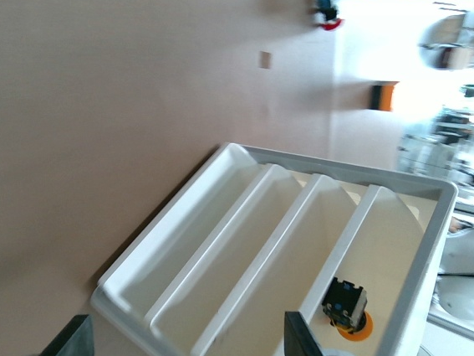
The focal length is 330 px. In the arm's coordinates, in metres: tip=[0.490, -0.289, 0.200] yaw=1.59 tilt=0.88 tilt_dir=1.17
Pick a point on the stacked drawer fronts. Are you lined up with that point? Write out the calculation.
Stacked drawer fronts: pixel (275, 243)
Spot straight below the gripper: (27, 207)
Gap right in the picture ≈ 0.184 m
Gap up in the picture ≈ -0.064 m
Picture right, in the arm's axes = (cos(yaw), sin(yaw)) = (cos(1.59), sin(1.59)) = (-0.019, 1.000)
Picture up, in the arm's axes = (-sin(yaw), cos(yaw)) = (-1.000, -0.019)
Move = gap right · picture right + gap up · picture up = 0.184 · (-0.019, 1.000) + (-0.064) · (-1.000, -0.019) = (0.061, 0.185) m
Goal = tip + move = (0.490, -0.289) + (0.061, 0.185) = (0.551, -0.104) m
Distance to move = √(0.061² + 0.185²) = 0.195 m
Lined up (within 0.02 m)? 0.195 ≥ 0.02, so no
